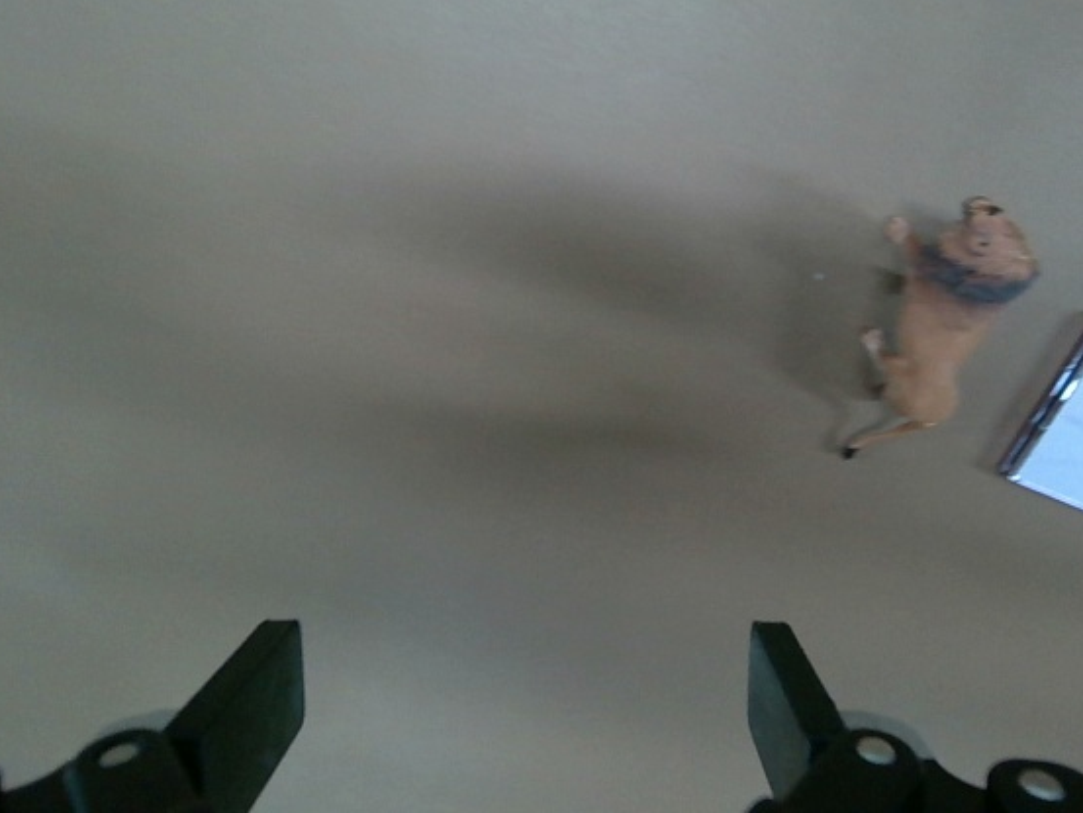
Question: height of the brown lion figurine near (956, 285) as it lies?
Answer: 72 millimetres

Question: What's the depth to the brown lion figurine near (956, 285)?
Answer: 268 millimetres

